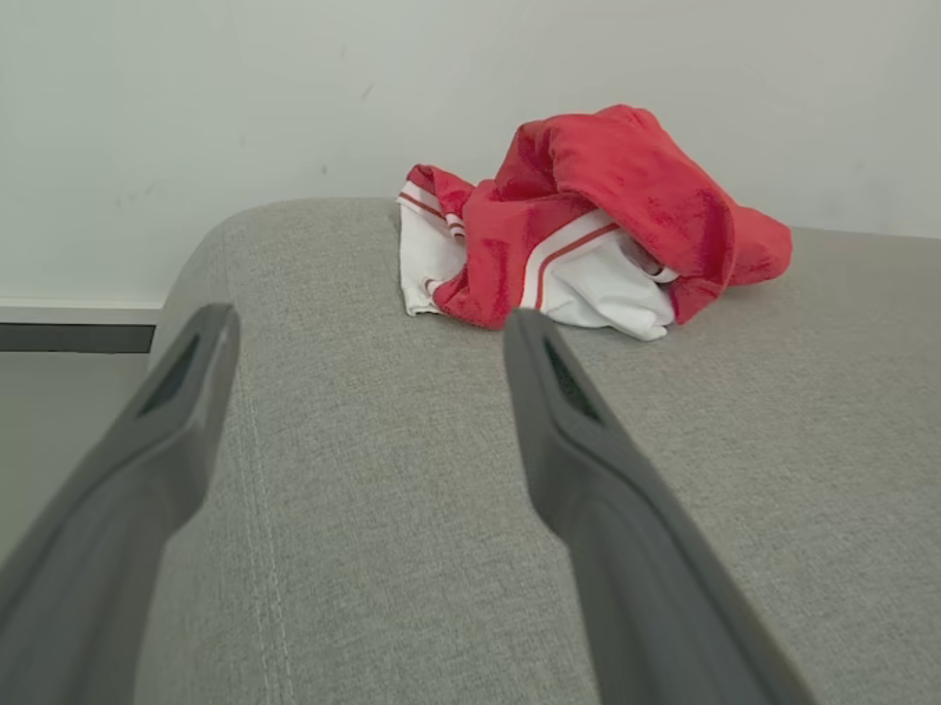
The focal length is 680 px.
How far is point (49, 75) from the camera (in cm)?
62.4
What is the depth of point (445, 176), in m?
0.440
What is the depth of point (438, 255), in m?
0.411
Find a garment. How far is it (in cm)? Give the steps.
Position in the image: (599, 238)
Edges: (595, 114), (595, 326)
Apparent span = 326 - 114 = 212 px
Real span ≈ 10.9 cm
Depth = focal length * real span / apparent span = 680 * 10.9 / 212 = 35.0 cm
